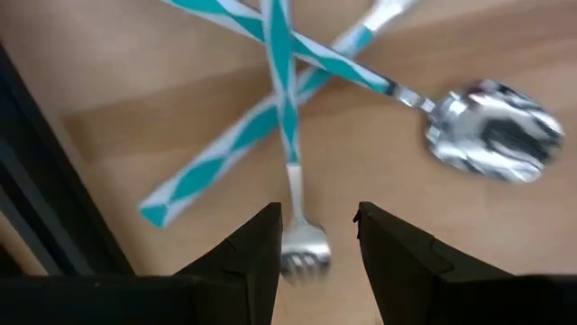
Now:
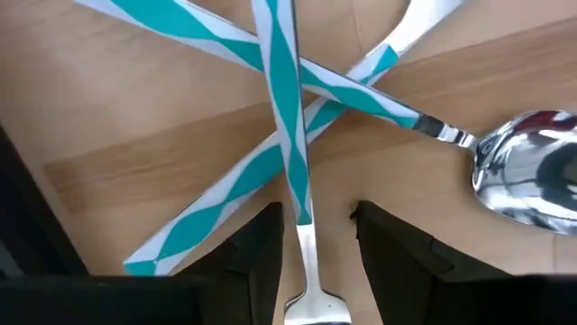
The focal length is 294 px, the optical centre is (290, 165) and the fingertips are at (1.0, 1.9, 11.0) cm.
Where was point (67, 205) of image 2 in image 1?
[82, 154]
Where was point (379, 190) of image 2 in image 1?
[355, 144]
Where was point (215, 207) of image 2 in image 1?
[220, 157]
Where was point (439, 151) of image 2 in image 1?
[403, 112]
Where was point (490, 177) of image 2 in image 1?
[444, 134]
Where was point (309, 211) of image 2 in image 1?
[296, 152]
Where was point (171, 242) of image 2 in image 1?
[182, 188]
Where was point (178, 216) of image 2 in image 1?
[187, 164]
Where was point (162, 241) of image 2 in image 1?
[174, 186]
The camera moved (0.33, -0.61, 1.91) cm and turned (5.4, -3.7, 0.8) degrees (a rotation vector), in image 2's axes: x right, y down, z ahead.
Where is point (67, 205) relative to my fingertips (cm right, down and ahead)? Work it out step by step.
In image 1: (82, 154)
Lens distortion: small
Corrected for the turn = (82, 154) rotated by (-5.4, 3.7, -0.8) degrees = (109, 184)
Shift in x = 109 − 67 = 42 px
Pixels from centre = 109 − 290 = -181 px
Depth = (focal length × move right − pixels from centre × move ahead) ÷ shift = (294 × 0.33 − (-181) × 1.91) ÷ 42 = (97.02 − (-345.71)) ÷ 42 = 442.73 ÷ 42 = 10.5 cm
Right of the camera ≈ -8.1 cm
Down from the camera ≈ 1.5 cm
From the fingertips = (right, down, depth) − fingertips = (-8.1, 1.5, 10.5) − (1.0, 1.9, 11.0) = (-9.1, -0.4, -0.5) cm
Between the fingers? no
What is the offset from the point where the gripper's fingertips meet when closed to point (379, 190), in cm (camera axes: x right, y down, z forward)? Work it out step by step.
In image 1: (355, 144)
Lens distortion: small
Corrected for the turn = (355, 144) rotated by (-5.4, 3.7, -0.8) degrees = (375, 171)
Shift in y = 171 − 190 = -19 px
Pixels from centre = 171 − 165 = 6 px
Depth = (focal length × move down − pixels from centre × move ahead) ÷ shift = (294 × (-0.61) − 6 × 1.91) ÷ (-19) = (-179.34 − 11.46) ÷ (-19) = -190.8 ÷ (-19) = 10.0 cm
Right of the camera = (x − centre x) × depth ÷ focal length = (379 − 290) × 10.0 ÷ 294 = 3.0 cm
Down from the camera = (y − centre y) × depth ÷ focal length = (190 − 165) × 10.0 ÷ 294 = 0.9 cm
From the fingertips = (right, down, depth) − fingertips = (3.0, 0.9, 10.0) − (1.0, 1.9, 11.0) = (2.0, -1.0, -1.0) cm
Between the fingers? maybe
